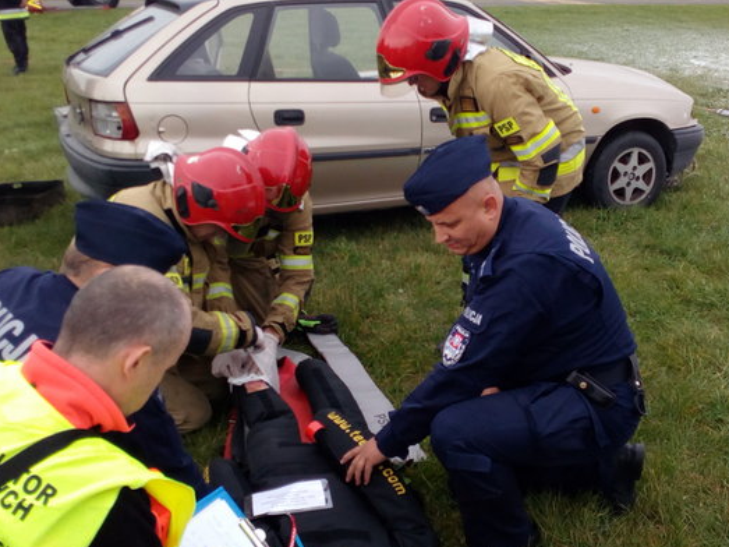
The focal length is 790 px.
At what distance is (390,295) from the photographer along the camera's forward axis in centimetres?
453

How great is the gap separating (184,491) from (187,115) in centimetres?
343

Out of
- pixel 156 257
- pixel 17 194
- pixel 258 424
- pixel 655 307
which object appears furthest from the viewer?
pixel 17 194

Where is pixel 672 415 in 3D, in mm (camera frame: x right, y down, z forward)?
(1325, 609, 3286)

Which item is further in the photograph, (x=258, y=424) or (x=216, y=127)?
(x=216, y=127)

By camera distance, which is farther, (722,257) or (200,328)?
(722,257)

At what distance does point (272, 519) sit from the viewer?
8.47ft

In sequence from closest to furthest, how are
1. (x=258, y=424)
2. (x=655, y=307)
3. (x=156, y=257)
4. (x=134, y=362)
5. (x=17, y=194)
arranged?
1. (x=134, y=362)
2. (x=156, y=257)
3. (x=258, y=424)
4. (x=655, y=307)
5. (x=17, y=194)

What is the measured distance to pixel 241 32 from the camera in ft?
15.7

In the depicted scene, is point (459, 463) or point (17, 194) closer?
point (459, 463)

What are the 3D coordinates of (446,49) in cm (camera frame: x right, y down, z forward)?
(35, -96, 335)

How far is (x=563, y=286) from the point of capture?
237 cm

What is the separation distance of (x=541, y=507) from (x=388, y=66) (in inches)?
77.0

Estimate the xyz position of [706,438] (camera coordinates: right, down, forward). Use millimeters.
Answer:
(1399, 678, 3120)

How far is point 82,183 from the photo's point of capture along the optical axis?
16.0ft

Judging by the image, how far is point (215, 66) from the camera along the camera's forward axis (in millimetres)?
4713

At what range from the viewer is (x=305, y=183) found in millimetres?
3766

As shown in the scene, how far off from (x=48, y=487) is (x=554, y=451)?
1.61m

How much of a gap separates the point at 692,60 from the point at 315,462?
1208cm

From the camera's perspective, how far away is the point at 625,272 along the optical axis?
463cm

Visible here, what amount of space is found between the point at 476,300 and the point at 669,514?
3.60ft

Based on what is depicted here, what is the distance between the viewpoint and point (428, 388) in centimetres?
247

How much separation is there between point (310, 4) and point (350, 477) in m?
3.29
